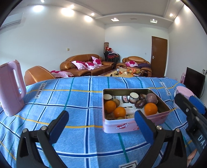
3D dist the tabletop seen at column 64, row 97 to the surface at column 155, row 95 ... 351 millimetres
depth reading for the surface at column 98, row 134 ... 165 millimetres
lens-to-tabletop seen at column 64, row 97 distance ... 288 millimetres
